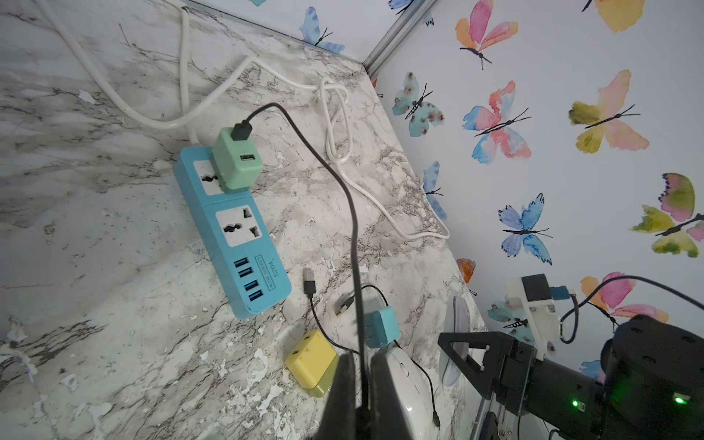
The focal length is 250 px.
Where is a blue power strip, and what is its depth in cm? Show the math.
Pixel: (255, 281)
Opposite edges: (196, 147), (266, 308)
Size in the image = sqrt((266 - 196)**2 + (308 - 147)**2) = 176 px
Physical size ~ 15.8 cm
Depth = focal length * physical size / size in the image = 250 * 15.8 / 176 = 22.4 cm
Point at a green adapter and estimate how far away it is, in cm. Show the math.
Pixel: (235, 154)
Opposite edges: (215, 164), (257, 150)
Size in the image = sqrt((257 - 215)**2 + (164 - 150)**2) = 44 px
Physical size ~ 4.1 cm
Depth = focal length * physical size / size in the image = 250 * 4.1 / 44 = 23.3 cm
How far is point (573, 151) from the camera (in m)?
0.469
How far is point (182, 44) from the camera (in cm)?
29.4
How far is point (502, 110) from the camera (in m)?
0.523
